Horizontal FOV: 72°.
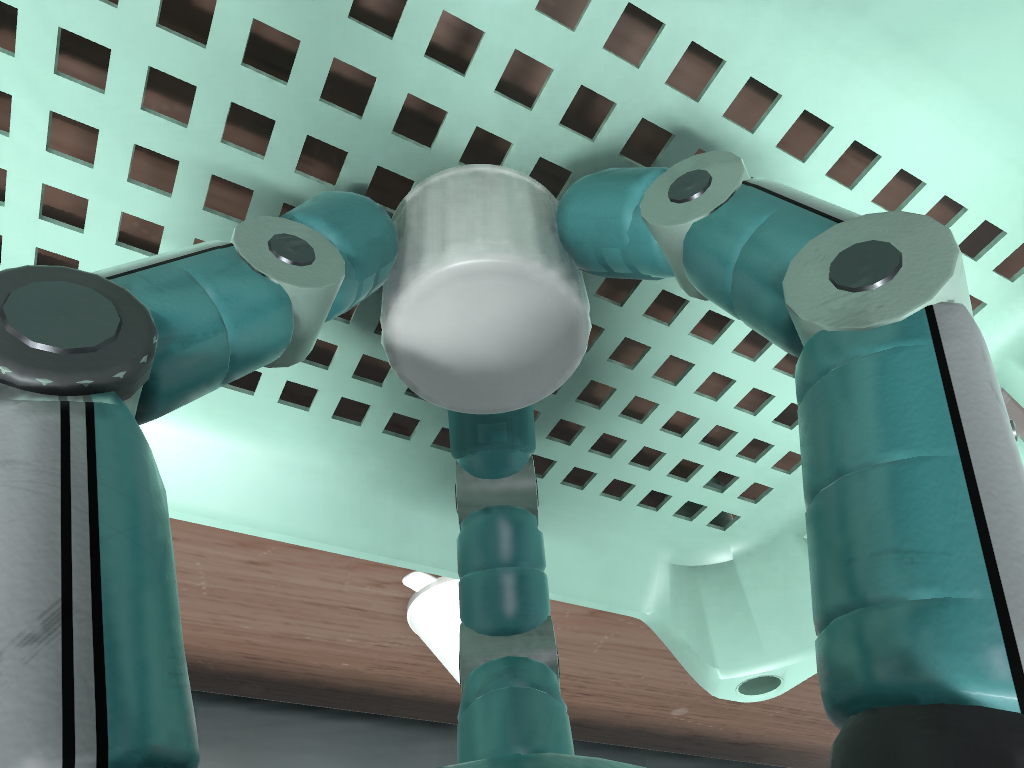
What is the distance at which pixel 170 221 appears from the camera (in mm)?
133

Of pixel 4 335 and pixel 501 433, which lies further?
pixel 501 433

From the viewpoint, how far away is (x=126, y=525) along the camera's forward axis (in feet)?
0.200

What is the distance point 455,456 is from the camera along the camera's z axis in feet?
0.479

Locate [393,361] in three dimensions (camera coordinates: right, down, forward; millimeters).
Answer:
(-21, -4, 122)

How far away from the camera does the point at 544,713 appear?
0.376ft

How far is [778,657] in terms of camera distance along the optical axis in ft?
0.667

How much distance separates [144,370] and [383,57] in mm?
70

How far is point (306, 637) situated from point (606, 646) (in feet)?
0.463

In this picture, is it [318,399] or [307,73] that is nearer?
[307,73]

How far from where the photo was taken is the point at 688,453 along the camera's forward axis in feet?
0.629

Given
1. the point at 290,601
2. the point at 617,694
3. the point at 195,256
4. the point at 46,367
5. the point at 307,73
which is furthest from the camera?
the point at 617,694

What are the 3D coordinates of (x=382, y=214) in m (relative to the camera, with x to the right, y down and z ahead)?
(-0.022, -0.029, 0.119)

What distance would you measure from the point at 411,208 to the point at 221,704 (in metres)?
0.323

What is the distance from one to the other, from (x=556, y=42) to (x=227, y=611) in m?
0.264

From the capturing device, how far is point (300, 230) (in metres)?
0.105

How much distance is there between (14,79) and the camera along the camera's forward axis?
114 mm

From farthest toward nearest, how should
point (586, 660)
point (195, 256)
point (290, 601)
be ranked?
point (586, 660) > point (290, 601) > point (195, 256)

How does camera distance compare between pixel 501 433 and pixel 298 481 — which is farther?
pixel 298 481

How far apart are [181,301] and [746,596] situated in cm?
18.8

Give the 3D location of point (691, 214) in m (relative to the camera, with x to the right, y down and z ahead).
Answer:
(0.025, -0.024, 0.099)

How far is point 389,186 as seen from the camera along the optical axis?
17.0 centimetres

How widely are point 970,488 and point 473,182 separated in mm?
93
